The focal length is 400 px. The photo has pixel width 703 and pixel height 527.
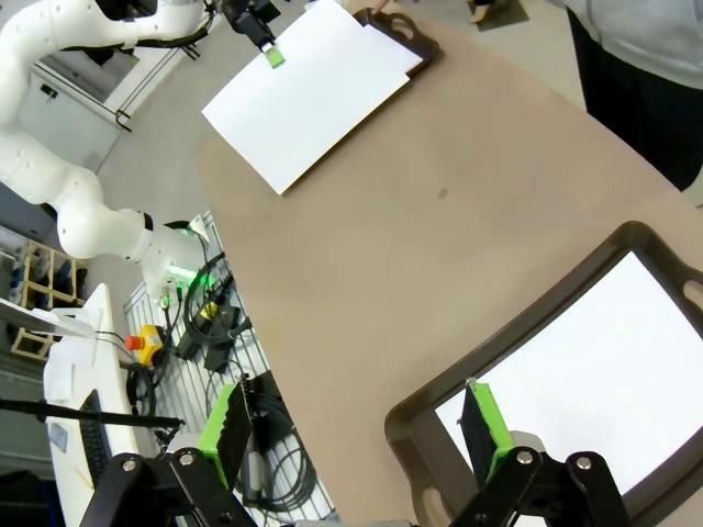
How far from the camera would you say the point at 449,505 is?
0.390m

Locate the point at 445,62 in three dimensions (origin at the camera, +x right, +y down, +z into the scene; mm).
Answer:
(158, -367, 607)

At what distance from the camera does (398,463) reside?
443 millimetres

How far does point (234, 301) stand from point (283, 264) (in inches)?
11.49

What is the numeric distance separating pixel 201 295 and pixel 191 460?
86.9 centimetres

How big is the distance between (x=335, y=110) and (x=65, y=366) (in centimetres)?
120.1

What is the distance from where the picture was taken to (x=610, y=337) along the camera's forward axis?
0.365 metres

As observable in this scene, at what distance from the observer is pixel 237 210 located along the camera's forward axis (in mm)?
739

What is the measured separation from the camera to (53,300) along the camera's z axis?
100.82 inches

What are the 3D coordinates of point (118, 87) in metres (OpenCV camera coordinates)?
(-2.417, -1.914, 3.236)

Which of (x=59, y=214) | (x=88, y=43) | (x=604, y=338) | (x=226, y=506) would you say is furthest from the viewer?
(x=59, y=214)

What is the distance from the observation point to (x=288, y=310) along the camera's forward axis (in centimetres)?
60.1

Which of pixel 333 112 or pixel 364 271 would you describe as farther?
pixel 333 112

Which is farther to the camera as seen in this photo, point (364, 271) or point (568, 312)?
point (364, 271)

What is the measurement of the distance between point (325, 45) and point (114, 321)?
0.980 meters

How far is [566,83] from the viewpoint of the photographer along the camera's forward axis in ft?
4.595

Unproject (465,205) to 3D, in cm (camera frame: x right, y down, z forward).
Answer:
(14.8, -9.1, 50.9)

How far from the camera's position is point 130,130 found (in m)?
3.444

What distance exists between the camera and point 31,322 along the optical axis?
31.80 inches

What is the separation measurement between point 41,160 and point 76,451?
875 millimetres

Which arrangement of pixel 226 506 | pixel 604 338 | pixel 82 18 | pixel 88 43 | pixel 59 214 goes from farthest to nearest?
1. pixel 59 214
2. pixel 88 43
3. pixel 82 18
4. pixel 604 338
5. pixel 226 506

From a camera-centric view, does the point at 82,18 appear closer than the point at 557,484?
No

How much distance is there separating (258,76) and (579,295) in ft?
1.989
